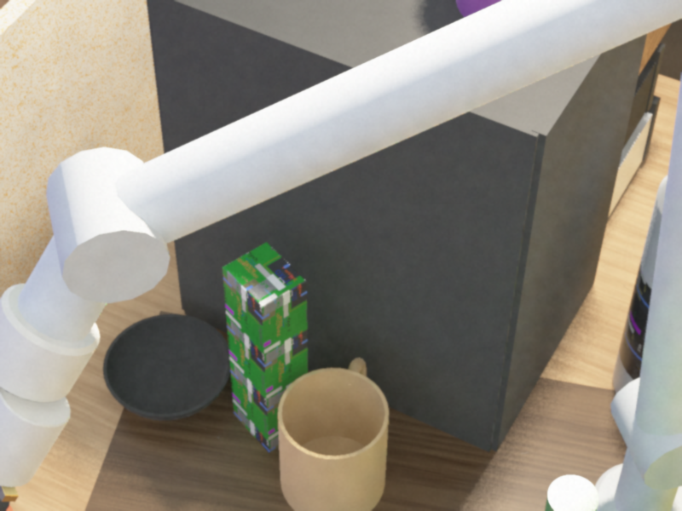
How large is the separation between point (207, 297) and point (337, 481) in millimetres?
238

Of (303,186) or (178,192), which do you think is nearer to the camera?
(178,192)

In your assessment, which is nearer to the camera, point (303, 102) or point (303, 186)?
point (303, 102)

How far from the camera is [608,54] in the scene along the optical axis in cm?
105.7

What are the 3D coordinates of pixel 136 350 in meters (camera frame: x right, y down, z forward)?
(-0.181, 0.084, 1.315)

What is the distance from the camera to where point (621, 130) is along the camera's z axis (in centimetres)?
121.7

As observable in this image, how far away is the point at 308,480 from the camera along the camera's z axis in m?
1.173

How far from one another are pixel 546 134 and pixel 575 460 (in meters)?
0.381

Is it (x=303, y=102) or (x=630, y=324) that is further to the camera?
(x=630, y=324)

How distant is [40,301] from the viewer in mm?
853

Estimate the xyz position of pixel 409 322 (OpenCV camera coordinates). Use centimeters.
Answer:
(5.5, 5.4, 119.2)

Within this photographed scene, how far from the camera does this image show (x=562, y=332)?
1330 mm

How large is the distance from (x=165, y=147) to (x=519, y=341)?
32.2 centimetres

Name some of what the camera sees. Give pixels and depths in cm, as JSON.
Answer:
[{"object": "box", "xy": [264, 337], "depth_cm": 113.9}, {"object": "mug", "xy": [333, 428], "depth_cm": 125.8}]

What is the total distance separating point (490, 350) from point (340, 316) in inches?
5.49

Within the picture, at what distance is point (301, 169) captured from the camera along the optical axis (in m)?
0.807

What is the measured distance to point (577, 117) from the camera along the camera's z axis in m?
1.045

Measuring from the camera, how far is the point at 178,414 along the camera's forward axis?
4.093 feet
